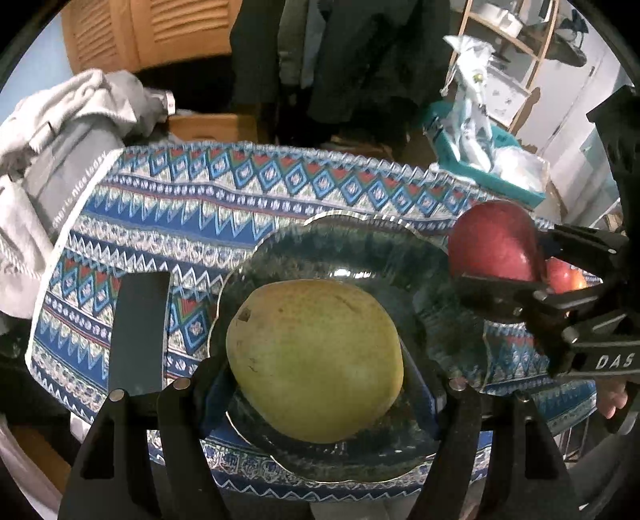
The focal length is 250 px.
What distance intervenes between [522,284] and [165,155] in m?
0.41

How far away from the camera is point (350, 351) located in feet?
0.23

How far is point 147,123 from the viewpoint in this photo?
45.3 cm

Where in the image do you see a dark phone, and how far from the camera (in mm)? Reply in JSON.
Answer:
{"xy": [138, 332], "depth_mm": 200}

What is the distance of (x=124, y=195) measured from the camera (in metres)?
0.26

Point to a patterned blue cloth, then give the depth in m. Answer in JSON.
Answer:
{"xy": [192, 207], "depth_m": 0.268}

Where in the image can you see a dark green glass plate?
(352, 247)

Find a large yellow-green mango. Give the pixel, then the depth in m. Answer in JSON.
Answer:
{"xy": [316, 359], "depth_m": 0.068}

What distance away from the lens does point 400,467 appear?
6.36 inches

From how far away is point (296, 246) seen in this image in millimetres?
243

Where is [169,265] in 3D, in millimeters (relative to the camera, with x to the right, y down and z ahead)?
(-171, -5, 245)

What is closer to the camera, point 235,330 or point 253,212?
point 235,330

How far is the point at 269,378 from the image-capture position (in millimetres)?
67

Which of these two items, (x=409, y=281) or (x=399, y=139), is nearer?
(x=409, y=281)

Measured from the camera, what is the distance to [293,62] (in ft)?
1.19

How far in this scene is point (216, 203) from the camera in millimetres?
277

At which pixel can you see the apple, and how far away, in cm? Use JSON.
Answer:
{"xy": [493, 246], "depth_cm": 9.6}

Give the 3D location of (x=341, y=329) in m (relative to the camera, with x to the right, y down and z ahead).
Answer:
(0.007, 0.018, 0.072)

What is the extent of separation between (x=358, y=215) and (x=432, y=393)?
0.20 meters

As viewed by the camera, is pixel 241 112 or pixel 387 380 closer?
pixel 387 380

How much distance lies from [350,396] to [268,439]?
124 mm

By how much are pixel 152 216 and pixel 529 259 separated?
0.36 meters

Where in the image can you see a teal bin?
(488,168)
